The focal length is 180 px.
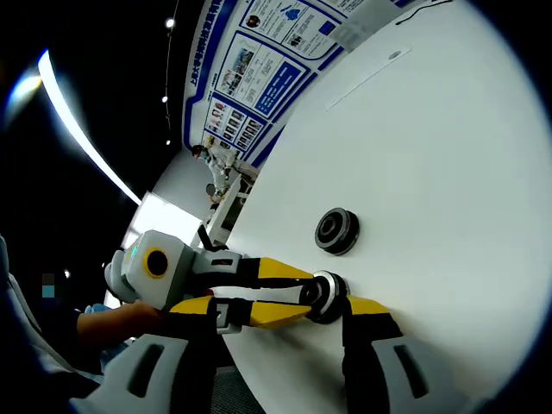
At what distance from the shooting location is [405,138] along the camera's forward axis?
0.464 ft

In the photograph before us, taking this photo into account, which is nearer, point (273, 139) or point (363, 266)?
point (363, 266)

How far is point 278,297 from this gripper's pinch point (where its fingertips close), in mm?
91

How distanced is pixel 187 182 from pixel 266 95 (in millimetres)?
2830

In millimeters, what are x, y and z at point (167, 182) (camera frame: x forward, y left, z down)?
(3743, 2671, -755)

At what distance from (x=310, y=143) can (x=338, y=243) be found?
0.322m

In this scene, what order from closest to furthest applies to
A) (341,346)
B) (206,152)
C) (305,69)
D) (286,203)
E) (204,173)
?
1. (341,346)
2. (286,203)
3. (305,69)
4. (206,152)
5. (204,173)

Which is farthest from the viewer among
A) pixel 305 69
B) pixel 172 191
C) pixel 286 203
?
pixel 172 191

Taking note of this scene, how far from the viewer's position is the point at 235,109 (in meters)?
2.526

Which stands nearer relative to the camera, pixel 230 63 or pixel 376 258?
pixel 376 258

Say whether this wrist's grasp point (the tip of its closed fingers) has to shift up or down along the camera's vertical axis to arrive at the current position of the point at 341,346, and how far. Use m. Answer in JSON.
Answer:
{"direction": "down", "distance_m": 0.034}

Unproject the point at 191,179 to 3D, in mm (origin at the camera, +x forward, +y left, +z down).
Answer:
(3965, 2093, -817)

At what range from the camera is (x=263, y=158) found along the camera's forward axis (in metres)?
3.514

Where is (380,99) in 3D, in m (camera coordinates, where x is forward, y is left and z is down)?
(0.211, -0.158, -0.178)

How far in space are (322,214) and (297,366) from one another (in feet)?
0.565

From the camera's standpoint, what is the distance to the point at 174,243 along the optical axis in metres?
0.155

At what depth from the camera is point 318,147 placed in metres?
0.344

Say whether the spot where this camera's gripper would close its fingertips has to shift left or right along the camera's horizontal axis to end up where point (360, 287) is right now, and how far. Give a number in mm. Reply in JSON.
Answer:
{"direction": "right", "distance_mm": 57}

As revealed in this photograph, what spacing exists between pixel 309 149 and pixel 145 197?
4.430 meters

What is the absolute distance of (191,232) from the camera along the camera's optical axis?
3780 millimetres

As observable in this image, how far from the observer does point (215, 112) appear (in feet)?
8.799

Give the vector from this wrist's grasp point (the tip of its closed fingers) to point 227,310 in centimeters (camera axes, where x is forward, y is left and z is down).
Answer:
(0.6, 4.7, 1.8)

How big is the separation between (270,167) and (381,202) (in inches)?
21.76

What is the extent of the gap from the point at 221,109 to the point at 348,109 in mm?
2993

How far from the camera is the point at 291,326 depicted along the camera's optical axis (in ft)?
0.521

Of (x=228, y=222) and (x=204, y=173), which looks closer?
(x=228, y=222)

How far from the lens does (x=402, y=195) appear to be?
124 millimetres
